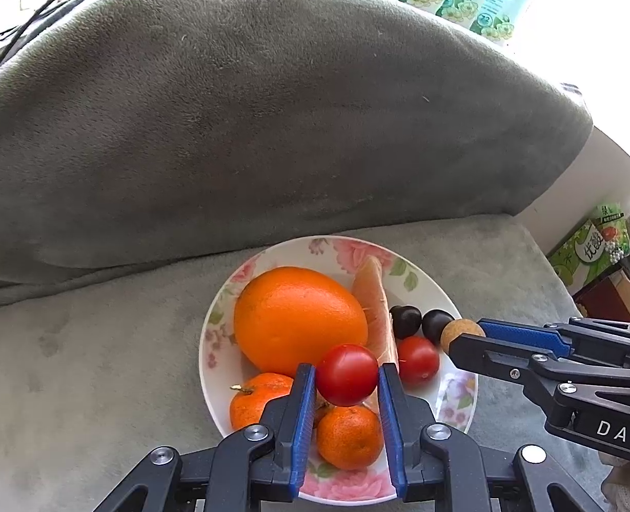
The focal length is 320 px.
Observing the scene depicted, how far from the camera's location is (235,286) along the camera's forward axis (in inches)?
7.70

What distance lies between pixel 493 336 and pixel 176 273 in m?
0.221

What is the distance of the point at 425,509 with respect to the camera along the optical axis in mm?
145

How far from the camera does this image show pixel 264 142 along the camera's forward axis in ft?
0.584

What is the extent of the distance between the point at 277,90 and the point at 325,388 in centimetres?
14.4

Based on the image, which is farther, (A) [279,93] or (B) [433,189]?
(B) [433,189]

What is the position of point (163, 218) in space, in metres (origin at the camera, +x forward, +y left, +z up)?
(0.193, 0.101, 0.027)

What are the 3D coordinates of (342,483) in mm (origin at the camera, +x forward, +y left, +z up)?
(136, -12, -120)

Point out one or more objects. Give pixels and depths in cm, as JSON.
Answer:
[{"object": "big grey cushion backrest", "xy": [250, 120], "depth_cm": 15.8}, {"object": "small brown round fruit", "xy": [459, 329], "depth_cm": 15.2}, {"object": "green box", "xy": [591, 248], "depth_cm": 50.7}, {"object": "grapefruit wedge", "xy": [377, 299], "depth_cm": 19.9}, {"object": "red cherry tomato", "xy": [346, 374], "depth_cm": 10.6}, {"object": "flowered white plate", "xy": [448, 396], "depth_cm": 18.0}]

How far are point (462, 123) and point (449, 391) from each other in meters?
0.202

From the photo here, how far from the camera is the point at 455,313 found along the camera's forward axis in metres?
0.212

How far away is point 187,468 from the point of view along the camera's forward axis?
2.50 inches

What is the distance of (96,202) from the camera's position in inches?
6.06

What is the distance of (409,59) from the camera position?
159 millimetres

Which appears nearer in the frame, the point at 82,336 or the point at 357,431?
the point at 357,431

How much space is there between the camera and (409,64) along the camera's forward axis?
6.39 inches

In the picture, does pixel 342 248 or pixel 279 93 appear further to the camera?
pixel 342 248

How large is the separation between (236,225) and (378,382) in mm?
162
